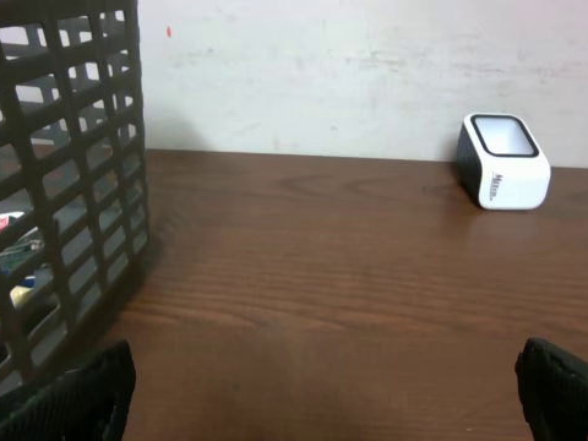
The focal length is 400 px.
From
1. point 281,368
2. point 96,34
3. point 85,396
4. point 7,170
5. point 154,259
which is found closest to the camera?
point 85,396

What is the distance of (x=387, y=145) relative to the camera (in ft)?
1.93

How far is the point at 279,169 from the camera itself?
564 mm

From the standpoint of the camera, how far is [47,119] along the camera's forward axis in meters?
0.20

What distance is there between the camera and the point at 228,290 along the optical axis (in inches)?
13.99

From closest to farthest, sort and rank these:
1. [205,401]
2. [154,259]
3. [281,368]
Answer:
[205,401], [281,368], [154,259]

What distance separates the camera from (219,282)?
1.198ft

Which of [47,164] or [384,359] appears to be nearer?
[47,164]

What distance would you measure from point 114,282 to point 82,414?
0.788 feet

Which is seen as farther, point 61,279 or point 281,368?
point 281,368

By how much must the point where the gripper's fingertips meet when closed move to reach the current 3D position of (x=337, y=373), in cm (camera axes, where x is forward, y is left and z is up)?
(18.7, -2.5, -7.5)

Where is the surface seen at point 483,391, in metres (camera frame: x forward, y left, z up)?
(0.267, -0.132, -0.119)

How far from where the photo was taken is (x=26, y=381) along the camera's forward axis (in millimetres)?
228

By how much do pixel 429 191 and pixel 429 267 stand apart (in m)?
0.16

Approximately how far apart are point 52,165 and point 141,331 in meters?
0.15

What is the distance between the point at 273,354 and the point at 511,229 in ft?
1.02

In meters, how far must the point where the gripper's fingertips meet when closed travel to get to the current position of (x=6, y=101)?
0.18

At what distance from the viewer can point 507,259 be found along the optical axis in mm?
390

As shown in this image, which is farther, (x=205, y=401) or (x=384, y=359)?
(x=384, y=359)

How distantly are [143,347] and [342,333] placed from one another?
0.15 meters

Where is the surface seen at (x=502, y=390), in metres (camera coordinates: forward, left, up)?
(0.266, -0.146, -0.119)

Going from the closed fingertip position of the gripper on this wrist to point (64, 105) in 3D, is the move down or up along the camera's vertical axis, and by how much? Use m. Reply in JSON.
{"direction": "up", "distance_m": 0.094}

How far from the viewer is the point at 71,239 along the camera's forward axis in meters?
0.24

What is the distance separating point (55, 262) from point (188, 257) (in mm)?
166

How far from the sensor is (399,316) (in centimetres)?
32.7

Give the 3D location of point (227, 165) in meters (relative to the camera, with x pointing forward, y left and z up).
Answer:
(0.575, 0.093, 0.078)

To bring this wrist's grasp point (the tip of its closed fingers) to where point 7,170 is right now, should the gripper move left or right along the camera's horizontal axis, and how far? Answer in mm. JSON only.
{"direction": "left", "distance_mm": 140}
